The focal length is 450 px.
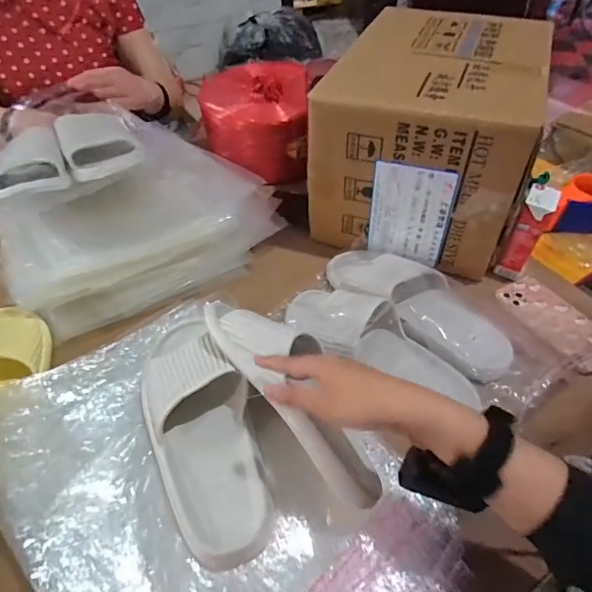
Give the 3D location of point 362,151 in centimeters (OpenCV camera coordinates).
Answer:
(8.7, -18.8, 59.1)

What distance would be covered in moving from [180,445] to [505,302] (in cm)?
47.2

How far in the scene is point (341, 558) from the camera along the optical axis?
1.340 feet

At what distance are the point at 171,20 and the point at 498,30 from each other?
6.240 ft

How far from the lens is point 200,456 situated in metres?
0.461

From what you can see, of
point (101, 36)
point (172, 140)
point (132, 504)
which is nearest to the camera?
point (132, 504)

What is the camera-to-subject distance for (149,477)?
46.8 centimetres

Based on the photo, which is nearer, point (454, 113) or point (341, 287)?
point (454, 113)

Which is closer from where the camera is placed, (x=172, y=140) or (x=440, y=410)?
(x=440, y=410)

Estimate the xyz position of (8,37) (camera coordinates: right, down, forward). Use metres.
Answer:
(-0.525, -0.471, 0.850)

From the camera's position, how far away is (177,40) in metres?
2.176

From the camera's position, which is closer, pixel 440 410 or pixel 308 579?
pixel 440 410

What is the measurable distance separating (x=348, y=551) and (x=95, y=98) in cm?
77.0

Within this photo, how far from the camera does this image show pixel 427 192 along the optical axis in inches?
23.49

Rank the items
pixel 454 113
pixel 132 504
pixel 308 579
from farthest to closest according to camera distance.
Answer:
pixel 454 113
pixel 132 504
pixel 308 579

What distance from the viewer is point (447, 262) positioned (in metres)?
0.656

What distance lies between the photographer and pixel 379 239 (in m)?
0.675

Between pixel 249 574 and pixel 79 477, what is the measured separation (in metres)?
0.198

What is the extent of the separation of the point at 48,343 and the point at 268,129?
498 millimetres

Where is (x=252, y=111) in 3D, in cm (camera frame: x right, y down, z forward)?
(-7.7, -32.8, 81.8)

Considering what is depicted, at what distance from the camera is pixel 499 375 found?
1.817 feet

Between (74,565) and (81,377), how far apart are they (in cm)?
20.4

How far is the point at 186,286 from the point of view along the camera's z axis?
2.088 ft
